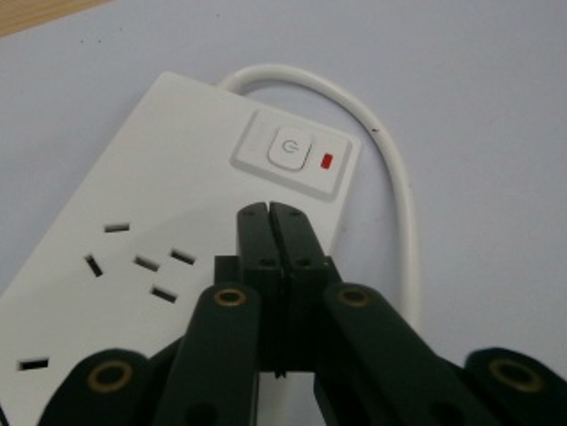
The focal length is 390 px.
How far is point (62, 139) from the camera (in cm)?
16.7
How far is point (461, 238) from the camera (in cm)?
15.5
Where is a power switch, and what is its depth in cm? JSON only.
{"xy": [287, 149], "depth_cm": 13.7}
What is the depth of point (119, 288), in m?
0.113
